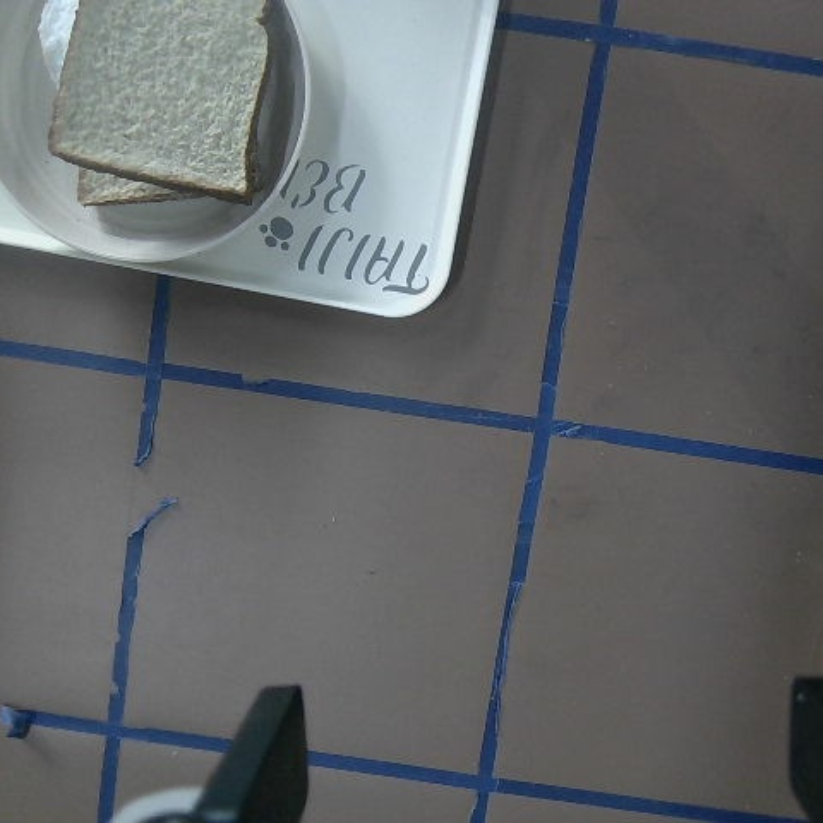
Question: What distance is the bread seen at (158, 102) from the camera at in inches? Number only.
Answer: 17.1

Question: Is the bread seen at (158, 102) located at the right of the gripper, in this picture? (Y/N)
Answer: N.

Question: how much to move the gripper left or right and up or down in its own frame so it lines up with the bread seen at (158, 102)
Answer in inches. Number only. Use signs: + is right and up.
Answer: -7.5, 8.0

